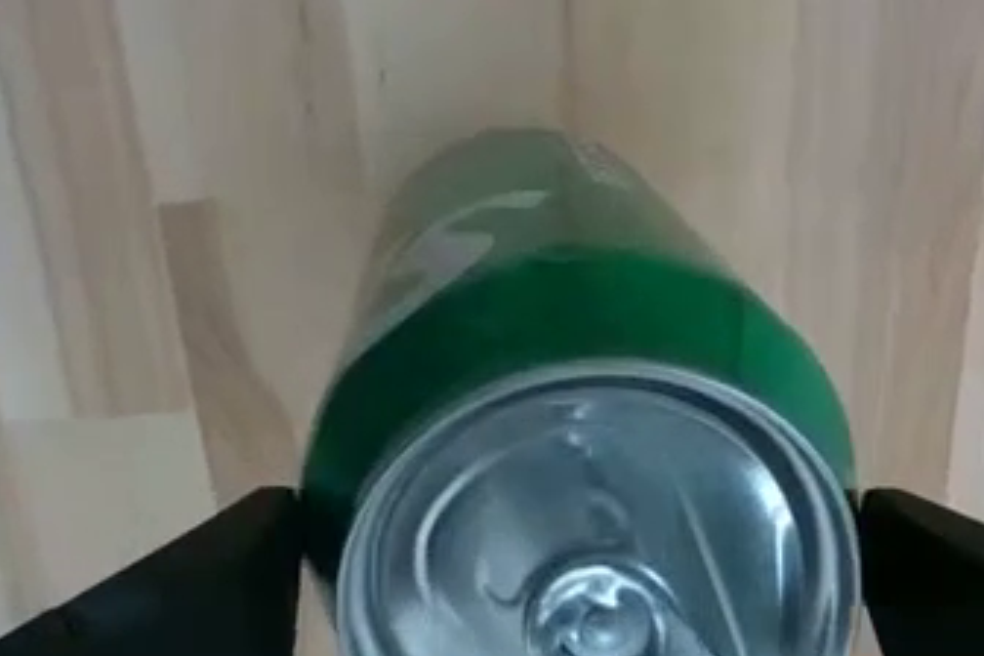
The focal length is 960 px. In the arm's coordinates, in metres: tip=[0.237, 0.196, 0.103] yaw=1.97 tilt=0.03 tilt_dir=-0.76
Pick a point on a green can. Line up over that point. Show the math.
Green can: pixel (593, 560)
Going straight down, the gripper lands at: (607, 535)
Error right in the image ≈ -0.002 m
Error up in the image ≈ 0.007 m (as if seen from straight overhead; perspective puts the point's pixel below the landing spot)
Image right, in the arm's axes = (cos(yaw), sin(yaw)) = (cos(1.97), sin(1.97)) = (-0.389, 0.921)
Image up, in the arm's axes = (-sin(yaw), cos(yaw)) = (-0.921, -0.389)
Move = error right × image right + error up × image up = -0.002 × (-0.389, 0.921) + 0.007 × (-0.921, -0.389) = (-0.006, -0.005) m
Goal = tip + move = (0.237, 0.196) + (-0.006, -0.005) = (0.231, 0.191) m
Length of the move = √((-0.006)² + (-0.005)²) = 0.008 m
Already lined up (within 0.02 m)? 0.008 < 0.02, so yes
